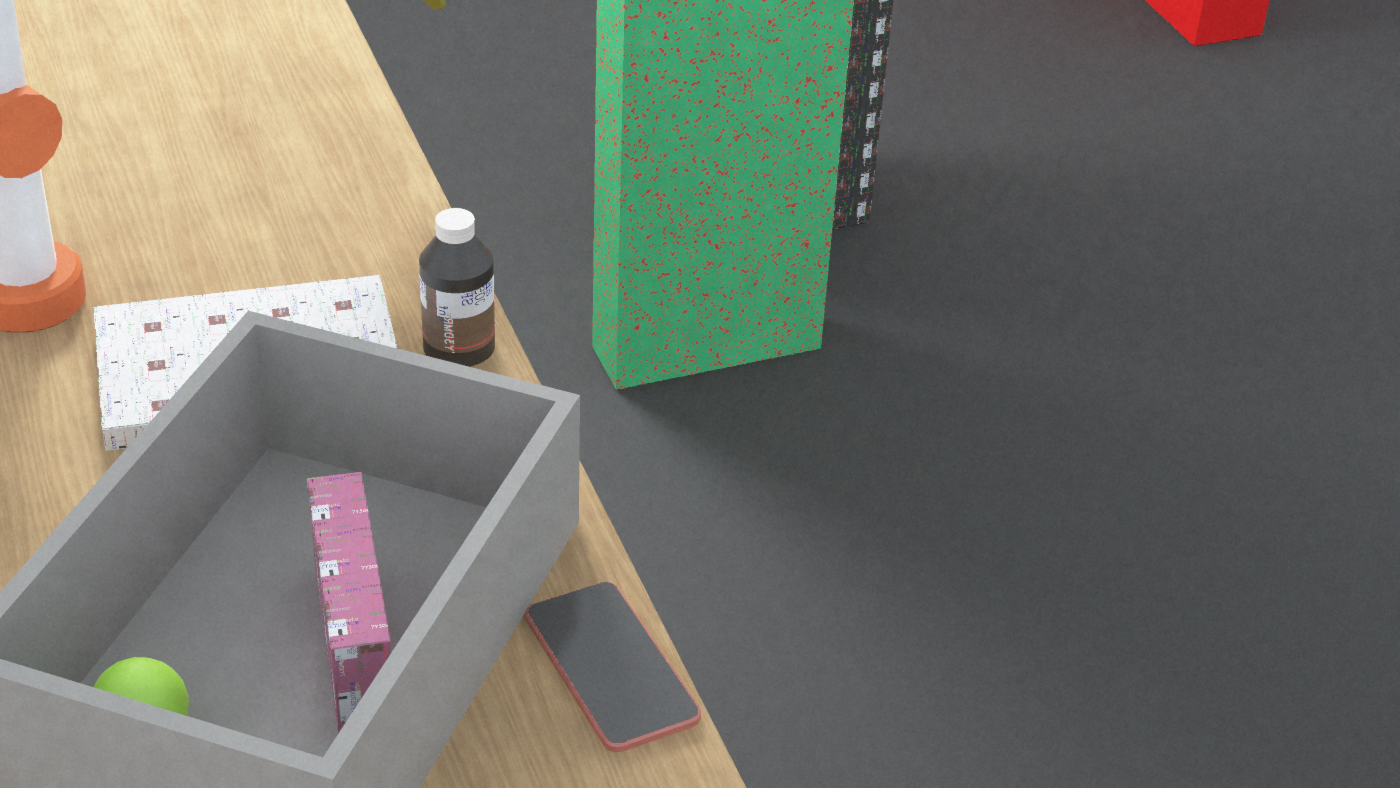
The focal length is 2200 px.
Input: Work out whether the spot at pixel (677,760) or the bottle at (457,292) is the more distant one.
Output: The bottle at (457,292)
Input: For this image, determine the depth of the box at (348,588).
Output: Approx. 1.42m
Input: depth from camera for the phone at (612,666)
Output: Approx. 1.49m
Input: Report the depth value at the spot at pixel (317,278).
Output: Approx. 1.84m
